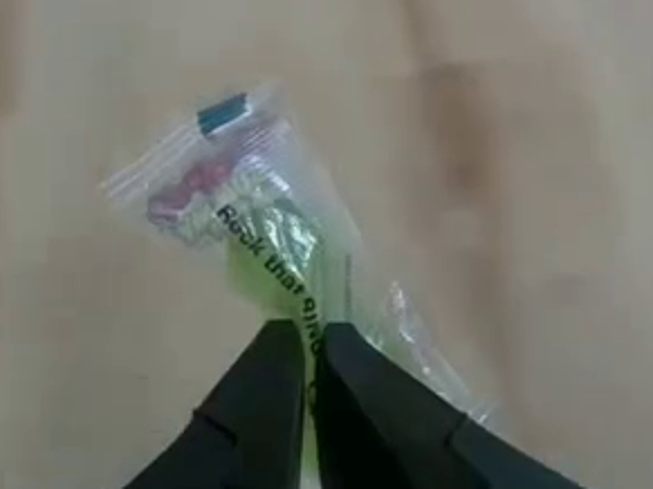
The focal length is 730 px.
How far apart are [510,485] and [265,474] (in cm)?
2.1

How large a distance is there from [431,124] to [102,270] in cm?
7.8

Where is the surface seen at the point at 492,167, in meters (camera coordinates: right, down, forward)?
(0.033, -0.016, 0.152)

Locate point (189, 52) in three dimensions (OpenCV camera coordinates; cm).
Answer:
(-3.3, -4.7, 17.5)

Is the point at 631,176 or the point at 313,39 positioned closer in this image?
the point at 631,176

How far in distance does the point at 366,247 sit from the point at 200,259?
3.5 centimetres

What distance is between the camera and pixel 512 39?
16.2 cm

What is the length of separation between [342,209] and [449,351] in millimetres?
36

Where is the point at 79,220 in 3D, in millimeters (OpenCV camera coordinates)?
(-57, -5, 164)

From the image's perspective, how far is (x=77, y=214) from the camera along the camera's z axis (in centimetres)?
16.5

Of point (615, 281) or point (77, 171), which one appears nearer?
point (615, 281)

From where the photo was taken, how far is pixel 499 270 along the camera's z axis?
0.144 metres

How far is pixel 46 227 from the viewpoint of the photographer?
165 millimetres

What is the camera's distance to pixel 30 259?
16.2 cm

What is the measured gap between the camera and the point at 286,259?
0.493 feet

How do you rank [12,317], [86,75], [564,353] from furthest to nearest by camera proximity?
1. [86,75]
2. [12,317]
3. [564,353]

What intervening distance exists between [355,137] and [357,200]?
1.5cm

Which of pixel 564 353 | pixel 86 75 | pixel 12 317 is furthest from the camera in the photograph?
pixel 86 75

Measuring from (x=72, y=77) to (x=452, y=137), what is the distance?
0.095m

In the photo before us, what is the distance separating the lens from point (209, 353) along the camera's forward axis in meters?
0.148

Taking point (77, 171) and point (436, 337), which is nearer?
point (436, 337)

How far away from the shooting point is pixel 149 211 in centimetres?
16.1

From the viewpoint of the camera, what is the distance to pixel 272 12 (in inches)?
6.90
